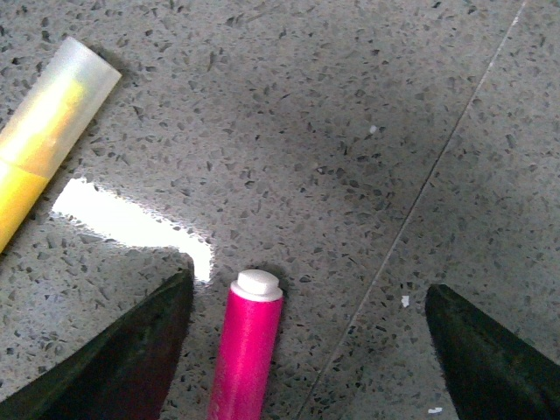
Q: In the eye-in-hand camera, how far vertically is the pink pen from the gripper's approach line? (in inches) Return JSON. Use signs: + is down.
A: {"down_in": 0.3}
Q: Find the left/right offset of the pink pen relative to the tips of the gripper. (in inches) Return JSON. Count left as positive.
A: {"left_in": 0.7}
